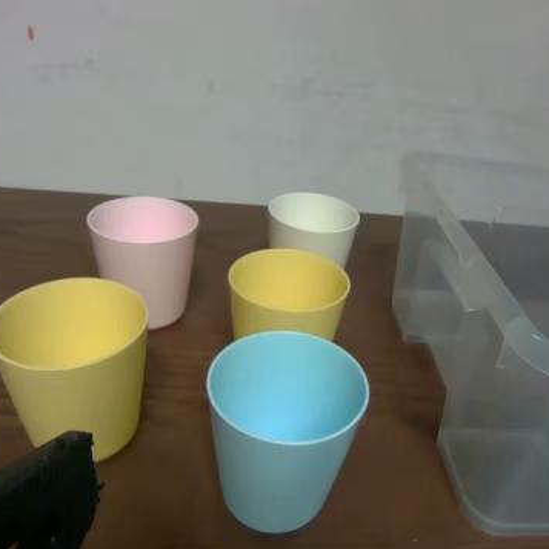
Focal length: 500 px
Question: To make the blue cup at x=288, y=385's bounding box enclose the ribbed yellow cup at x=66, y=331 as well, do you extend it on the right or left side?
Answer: left

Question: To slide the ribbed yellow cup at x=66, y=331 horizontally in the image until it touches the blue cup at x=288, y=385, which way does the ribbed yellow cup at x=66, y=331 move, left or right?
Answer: right

